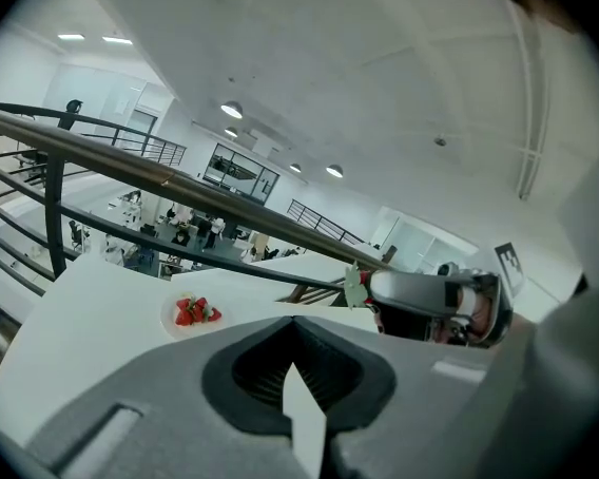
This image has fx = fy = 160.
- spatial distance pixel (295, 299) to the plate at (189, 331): 2.77 m.
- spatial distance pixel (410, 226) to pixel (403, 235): 0.44 m.
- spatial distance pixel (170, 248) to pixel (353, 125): 4.72 m.
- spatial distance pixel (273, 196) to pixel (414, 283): 7.14 m.
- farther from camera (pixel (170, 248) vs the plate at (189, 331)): Pixel (170, 248).
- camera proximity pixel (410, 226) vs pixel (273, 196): Pixel (410, 226).
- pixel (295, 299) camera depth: 2.87 m.
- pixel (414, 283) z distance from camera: 0.11 m.
